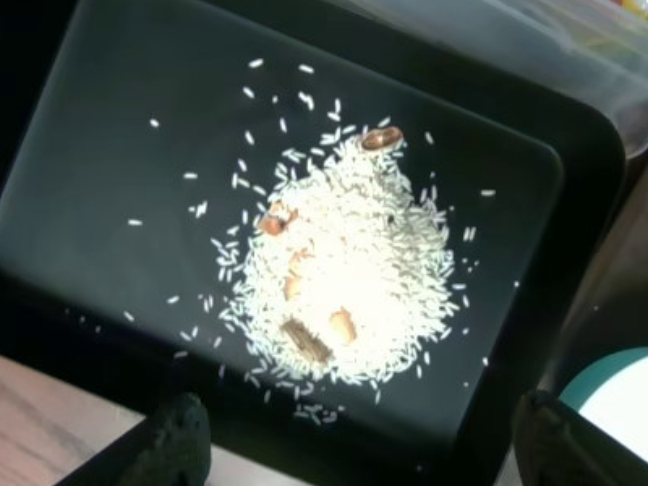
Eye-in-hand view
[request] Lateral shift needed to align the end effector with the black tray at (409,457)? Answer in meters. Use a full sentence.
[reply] Centering the tool tip on the black tray at (409,457) calls for a sideways translation of 0.026 m to the right.
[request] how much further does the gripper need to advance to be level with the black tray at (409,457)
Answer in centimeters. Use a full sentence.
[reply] The fingertips would draw level with the black tray at (409,457) after a forward move of 11.0 cm.
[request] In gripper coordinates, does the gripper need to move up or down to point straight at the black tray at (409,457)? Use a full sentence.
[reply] In the tool frame, the vertical direction toward the black tray at (409,457) is down.
